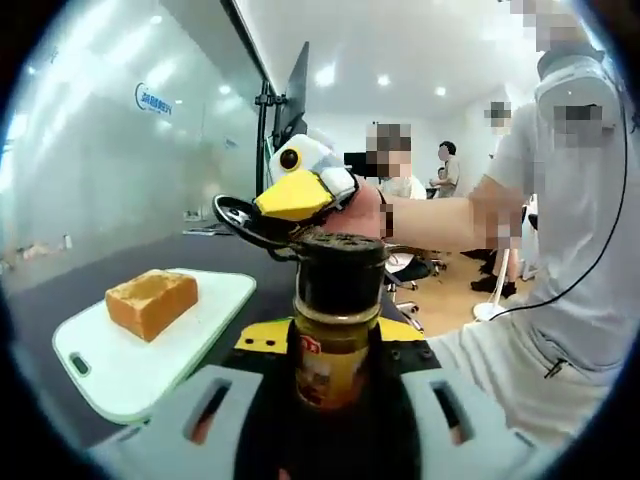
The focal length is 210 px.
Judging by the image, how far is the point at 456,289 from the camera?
174.6 cm

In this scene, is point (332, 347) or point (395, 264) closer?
point (332, 347)

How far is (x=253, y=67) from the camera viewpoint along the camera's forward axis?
4.775 ft

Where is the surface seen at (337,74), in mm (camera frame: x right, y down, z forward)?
(129, -1827, 1971)

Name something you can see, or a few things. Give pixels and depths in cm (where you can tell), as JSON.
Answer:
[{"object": "white cutting board", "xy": [110, 369]}, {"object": "pepper jar", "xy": [335, 325], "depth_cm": 7.7}, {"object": "black lid", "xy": [245, 218], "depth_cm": 9.4}, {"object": "toast", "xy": [152, 301], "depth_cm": 13.9}]

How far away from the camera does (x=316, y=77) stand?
204.1 cm

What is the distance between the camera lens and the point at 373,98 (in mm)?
2473

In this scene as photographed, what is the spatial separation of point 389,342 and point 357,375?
0.024 m

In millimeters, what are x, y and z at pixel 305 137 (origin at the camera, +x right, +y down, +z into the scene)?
(-22, -98, 206)

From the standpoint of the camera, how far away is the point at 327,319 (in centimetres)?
7.7

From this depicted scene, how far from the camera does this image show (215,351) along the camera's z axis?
14.1 centimetres

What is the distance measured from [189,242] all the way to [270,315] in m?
0.527

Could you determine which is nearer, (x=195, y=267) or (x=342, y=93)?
(x=195, y=267)

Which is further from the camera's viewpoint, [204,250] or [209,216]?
[209,216]

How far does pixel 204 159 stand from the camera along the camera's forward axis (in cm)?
99.0

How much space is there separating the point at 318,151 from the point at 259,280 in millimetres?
214

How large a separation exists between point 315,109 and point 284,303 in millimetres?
3307

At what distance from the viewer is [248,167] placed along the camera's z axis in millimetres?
1721
